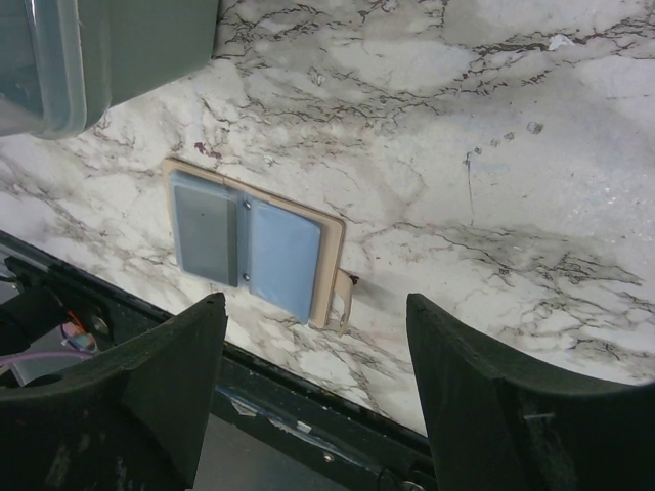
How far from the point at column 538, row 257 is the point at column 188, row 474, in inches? 8.1 in
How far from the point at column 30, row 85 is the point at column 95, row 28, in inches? 1.4 in
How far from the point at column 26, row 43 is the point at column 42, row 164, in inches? 12.8 in
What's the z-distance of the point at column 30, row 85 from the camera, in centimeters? 15.6 cm
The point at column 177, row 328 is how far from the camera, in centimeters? 10.5 cm
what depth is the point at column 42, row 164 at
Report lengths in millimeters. 412 mm
